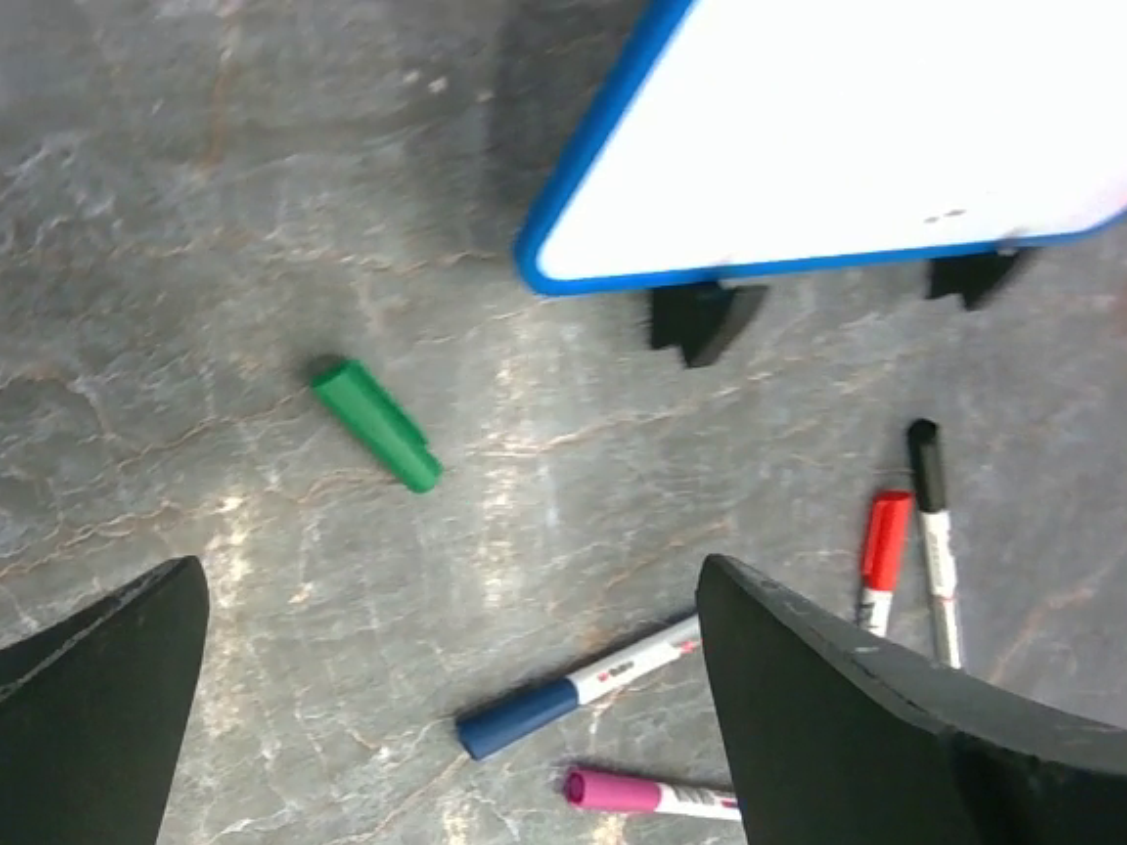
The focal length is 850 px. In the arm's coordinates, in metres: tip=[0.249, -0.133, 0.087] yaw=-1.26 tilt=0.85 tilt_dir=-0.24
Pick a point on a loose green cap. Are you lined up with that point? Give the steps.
Loose green cap: pixel (376, 421)
Going straight down, the gripper lands at: (299, 499)
Gap right in the image ≈ 0.017 m
Gap up in the image ≈ 0.020 m
Image right, in the arm's axes = (cos(yaw), sin(yaw)) = (cos(-1.26), sin(-1.26)) = (0.306, -0.952)
Image up, in the arm's axes = (-sin(yaw), cos(yaw)) = (0.952, 0.306)
Move = gap right × image right + gap up × image up = 0.017 × (0.306, -0.952) + 0.020 × (0.952, 0.306) = (0.024, -0.010) m
Target = tip + move = (0.249, -0.133) + (0.024, -0.010) = (0.273, -0.143) m
Distance to move = √(0.024² + (-0.010)²) = 0.026 m
Lined up (within 0.02 m)? 0.026 ≥ 0.02, so no
